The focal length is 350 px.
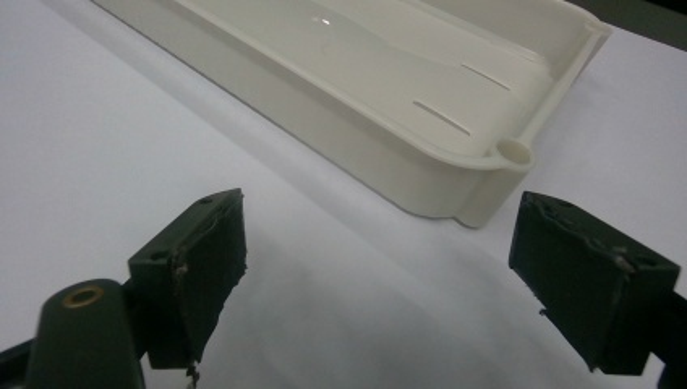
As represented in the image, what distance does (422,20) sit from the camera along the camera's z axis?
0.26m

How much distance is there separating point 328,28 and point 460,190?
0.526 ft

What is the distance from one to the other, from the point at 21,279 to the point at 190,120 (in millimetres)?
86

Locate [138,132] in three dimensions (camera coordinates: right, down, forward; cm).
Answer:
(-9.0, -2.7, 15.4)

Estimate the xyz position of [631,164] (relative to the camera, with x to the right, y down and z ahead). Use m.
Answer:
(0.162, -0.017, 0.197)

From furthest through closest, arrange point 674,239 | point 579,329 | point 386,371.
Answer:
point 674,239, point 386,371, point 579,329

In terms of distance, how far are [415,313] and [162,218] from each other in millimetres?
97

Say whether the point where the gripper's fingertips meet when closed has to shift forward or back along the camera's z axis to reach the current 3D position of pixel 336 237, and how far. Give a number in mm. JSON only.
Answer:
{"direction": "forward", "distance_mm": 23}

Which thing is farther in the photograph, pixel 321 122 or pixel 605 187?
pixel 605 187

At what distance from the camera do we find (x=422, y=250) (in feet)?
0.45

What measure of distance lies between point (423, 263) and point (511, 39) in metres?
0.20

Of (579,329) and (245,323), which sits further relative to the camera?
(245,323)

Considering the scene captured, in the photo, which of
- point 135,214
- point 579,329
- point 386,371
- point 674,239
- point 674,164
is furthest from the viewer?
point 674,164

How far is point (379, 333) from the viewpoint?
4.54 inches

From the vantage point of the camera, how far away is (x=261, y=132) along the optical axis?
0.17 m

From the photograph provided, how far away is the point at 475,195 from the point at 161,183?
12.2 centimetres

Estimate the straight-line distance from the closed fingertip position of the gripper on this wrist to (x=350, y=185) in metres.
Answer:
0.04

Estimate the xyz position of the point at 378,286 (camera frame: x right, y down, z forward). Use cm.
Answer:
(1.3, 3.3, 12.6)

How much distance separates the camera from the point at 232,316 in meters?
0.11

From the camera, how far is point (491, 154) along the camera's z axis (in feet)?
0.40

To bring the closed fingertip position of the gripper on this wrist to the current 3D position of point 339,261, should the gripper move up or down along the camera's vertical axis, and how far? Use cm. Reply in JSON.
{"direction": "down", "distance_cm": 1.8}

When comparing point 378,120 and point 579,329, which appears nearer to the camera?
point 579,329

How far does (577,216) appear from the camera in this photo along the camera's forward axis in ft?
0.26

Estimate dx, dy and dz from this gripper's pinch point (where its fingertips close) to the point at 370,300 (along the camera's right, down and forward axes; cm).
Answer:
(0.1, 3.0, 0.9)

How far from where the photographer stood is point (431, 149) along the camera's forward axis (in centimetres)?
11.6

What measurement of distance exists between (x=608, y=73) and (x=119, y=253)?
0.33 meters

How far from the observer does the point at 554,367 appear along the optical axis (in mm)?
117
